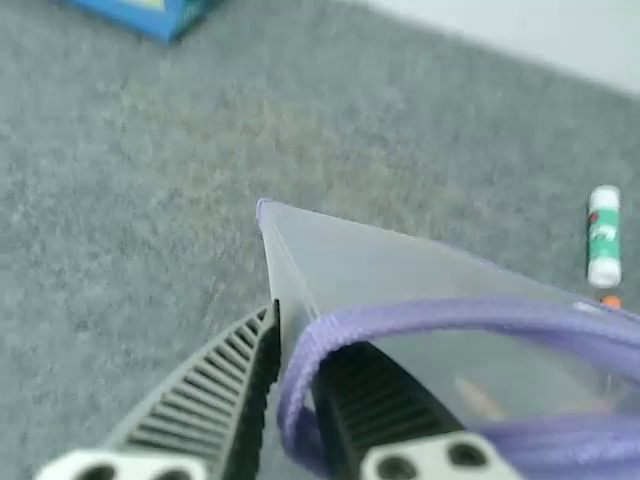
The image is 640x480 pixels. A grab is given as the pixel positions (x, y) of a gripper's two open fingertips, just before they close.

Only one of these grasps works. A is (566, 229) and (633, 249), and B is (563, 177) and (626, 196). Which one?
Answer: A

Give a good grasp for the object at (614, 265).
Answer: [[574, 225], [625, 242]]

